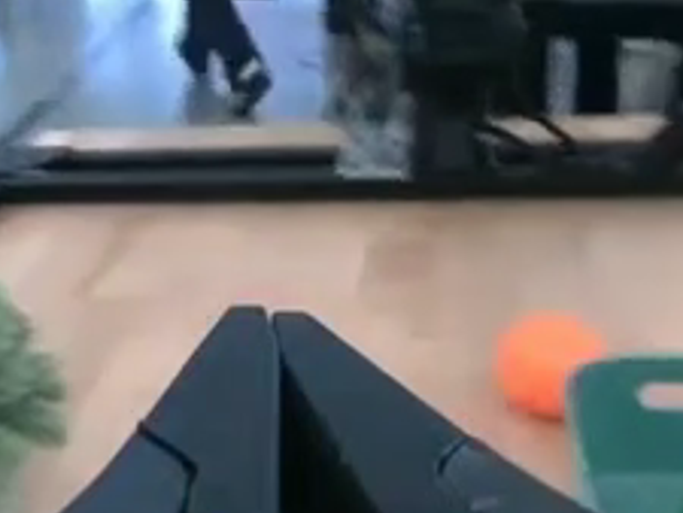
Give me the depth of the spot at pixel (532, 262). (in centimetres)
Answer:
It's roughly 67 centimetres from the lens.
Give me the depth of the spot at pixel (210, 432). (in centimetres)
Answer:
It's roughly 8 centimetres from the lens.
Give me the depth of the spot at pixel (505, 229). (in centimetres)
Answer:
It's roughly 72 centimetres from the lens.
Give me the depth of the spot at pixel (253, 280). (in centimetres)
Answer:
It's roughly 66 centimetres from the lens.
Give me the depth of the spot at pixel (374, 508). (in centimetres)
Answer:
It's roughly 7 centimetres from the lens.
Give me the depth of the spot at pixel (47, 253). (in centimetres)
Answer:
It's roughly 71 centimetres from the lens.
